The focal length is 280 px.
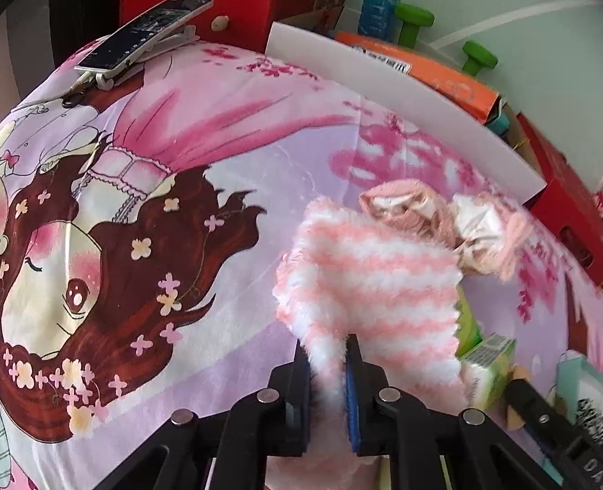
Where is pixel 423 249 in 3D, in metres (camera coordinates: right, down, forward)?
(0.065, 0.001, 0.139)

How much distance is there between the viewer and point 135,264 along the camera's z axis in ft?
0.41

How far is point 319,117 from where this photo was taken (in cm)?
22.1

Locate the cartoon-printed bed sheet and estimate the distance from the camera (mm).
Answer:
[144, 242], 133 mm

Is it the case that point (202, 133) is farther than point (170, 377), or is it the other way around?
point (202, 133)

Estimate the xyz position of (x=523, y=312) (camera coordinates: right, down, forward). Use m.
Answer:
(0.201, 0.057, 0.186)

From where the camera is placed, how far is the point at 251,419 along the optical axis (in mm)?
63

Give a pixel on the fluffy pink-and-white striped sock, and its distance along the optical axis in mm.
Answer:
[369, 287], 129 mm

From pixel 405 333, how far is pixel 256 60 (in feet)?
0.98

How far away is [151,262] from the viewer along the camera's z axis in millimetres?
129

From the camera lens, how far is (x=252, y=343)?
124mm

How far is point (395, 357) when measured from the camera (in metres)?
0.12

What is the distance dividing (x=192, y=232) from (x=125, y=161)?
3.09 inches

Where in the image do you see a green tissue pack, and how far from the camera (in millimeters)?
[489, 354], 107 millimeters

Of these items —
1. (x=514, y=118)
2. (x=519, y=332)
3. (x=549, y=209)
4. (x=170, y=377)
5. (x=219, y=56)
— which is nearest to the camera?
(x=170, y=377)

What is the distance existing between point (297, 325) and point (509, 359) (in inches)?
4.72

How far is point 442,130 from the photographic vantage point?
0.28m

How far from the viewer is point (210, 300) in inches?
5.08

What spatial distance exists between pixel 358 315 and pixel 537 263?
10.21 inches

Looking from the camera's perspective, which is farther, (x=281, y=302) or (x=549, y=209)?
(x=549, y=209)
